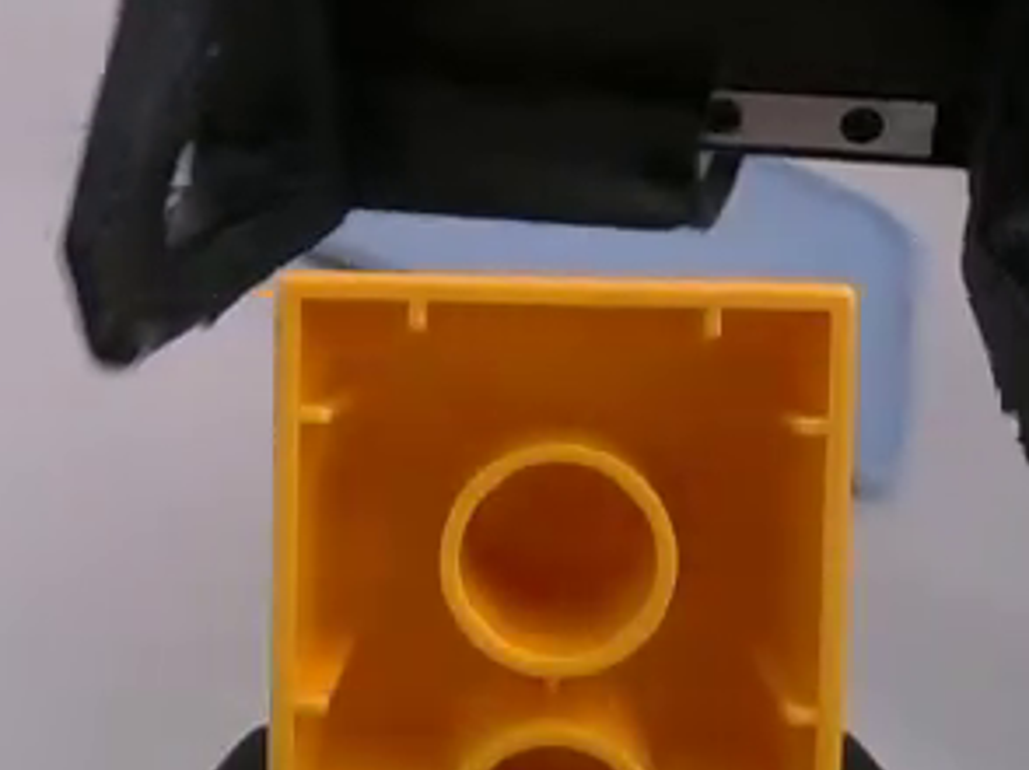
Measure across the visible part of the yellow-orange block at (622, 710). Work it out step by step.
Real size ≈ 3.1 cm
Endpoints: (275, 704), (842, 714)
Size in the image = √((842 − 275)² + (714 − 704)²) = 567 px
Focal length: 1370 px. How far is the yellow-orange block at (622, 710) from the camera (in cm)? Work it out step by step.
Depth = focal length × real size ÷ size in the image = 1370 × 3.1 ÷ 567 = 7.5 cm
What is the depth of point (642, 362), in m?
0.077
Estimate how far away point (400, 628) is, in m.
0.082
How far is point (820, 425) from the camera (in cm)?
7.2
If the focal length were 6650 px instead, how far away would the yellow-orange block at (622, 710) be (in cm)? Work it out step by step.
Depth = focal length × real size ÷ size in the image = 6650 × 3.1 ÷ 567 = 36.4 cm
